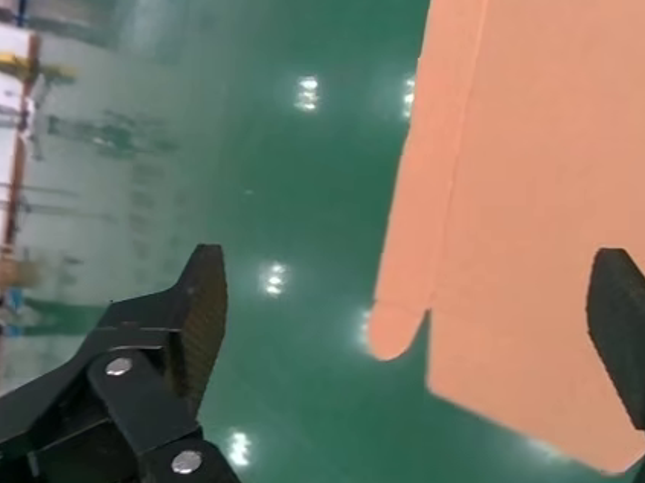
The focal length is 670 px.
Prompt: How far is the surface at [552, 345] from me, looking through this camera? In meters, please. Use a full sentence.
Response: The camera sees the surface at [552, 345] at a depth of 0.357 m.

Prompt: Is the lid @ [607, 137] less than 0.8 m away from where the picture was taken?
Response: yes

